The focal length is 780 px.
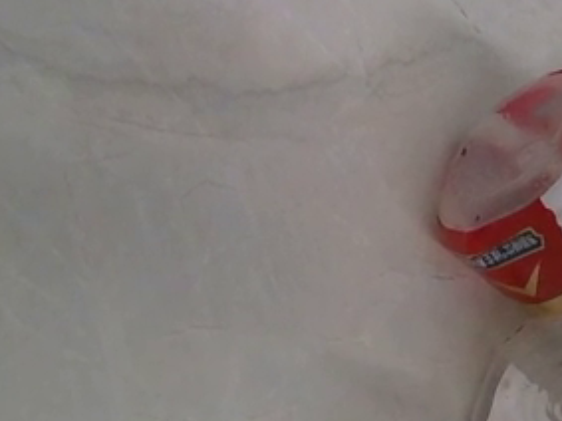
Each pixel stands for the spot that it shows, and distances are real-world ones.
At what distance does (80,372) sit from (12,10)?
98mm

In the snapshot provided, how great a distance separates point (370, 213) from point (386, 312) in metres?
0.032

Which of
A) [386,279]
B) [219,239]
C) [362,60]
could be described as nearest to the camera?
[219,239]

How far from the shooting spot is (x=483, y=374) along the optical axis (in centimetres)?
26.4

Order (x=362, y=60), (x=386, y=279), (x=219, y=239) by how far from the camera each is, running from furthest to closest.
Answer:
(x=362, y=60) → (x=386, y=279) → (x=219, y=239)

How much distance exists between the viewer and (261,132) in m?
0.242

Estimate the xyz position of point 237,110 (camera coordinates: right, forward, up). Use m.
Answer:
(-0.013, 0.239, 0.031)

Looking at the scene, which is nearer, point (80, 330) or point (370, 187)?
point (80, 330)

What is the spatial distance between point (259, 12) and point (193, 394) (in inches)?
4.84

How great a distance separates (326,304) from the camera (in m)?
0.238

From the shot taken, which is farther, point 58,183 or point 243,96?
point 243,96

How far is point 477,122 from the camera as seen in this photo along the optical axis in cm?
29.2

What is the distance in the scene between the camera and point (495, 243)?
243 millimetres

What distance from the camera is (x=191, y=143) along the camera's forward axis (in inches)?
8.97

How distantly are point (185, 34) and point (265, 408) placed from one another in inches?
4.41

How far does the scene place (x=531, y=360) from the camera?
0.257 meters

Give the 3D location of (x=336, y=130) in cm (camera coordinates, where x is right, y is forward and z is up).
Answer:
(1.8, 25.9, 2.7)

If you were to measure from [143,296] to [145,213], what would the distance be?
23mm

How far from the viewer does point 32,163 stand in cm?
20.1

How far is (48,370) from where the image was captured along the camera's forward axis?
7.51 inches

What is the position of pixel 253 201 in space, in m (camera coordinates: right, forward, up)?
(-0.008, 0.234, 0.003)

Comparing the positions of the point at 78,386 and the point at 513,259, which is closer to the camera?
the point at 78,386

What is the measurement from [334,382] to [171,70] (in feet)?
0.339
